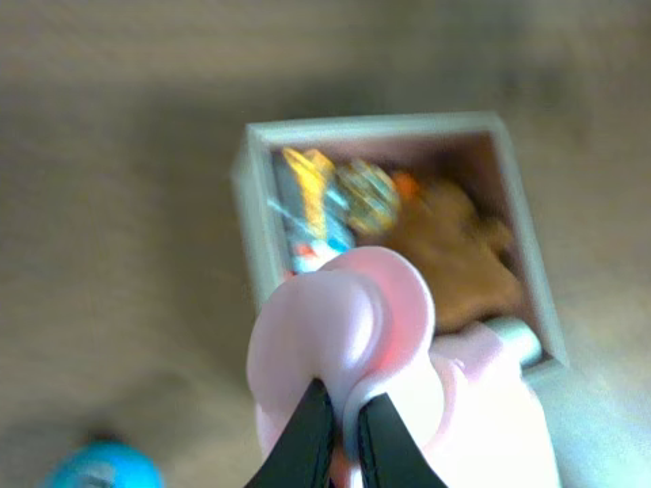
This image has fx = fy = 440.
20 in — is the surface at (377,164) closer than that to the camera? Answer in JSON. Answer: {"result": true}
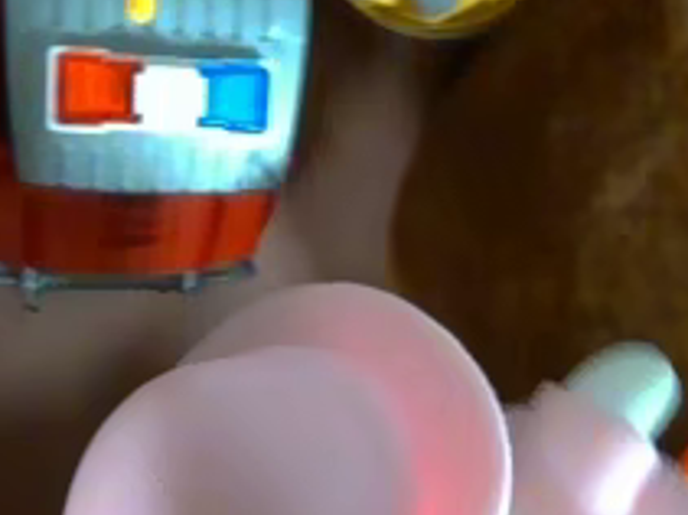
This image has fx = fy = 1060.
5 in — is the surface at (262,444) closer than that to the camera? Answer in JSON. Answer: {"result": true}
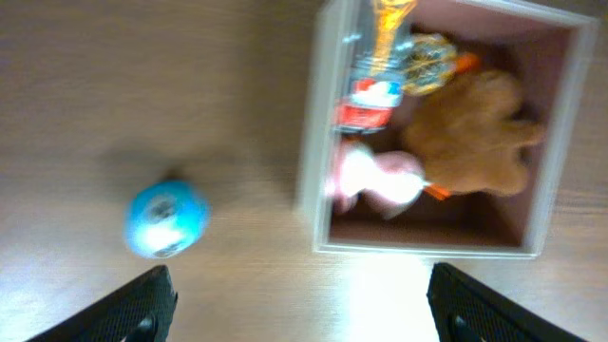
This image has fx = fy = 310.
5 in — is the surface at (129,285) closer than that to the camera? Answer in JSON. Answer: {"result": true}
